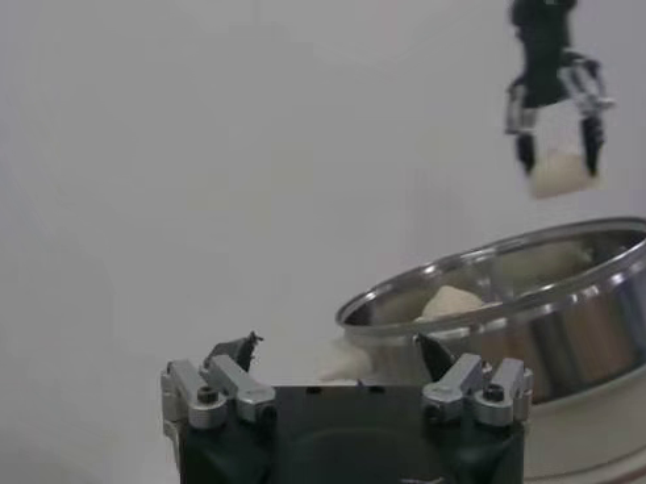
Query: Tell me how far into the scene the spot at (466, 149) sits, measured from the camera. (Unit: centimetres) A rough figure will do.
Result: The camera is 78 centimetres from the spot at (466, 149).
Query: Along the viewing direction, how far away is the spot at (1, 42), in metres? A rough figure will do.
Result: The spot at (1, 42) sits about 0.64 metres away.
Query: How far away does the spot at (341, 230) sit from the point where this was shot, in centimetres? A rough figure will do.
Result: Close to 73 centimetres.
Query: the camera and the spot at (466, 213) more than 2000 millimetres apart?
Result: No
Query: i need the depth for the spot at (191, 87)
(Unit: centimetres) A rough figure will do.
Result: It's about 70 centimetres away.
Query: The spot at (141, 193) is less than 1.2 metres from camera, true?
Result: Yes
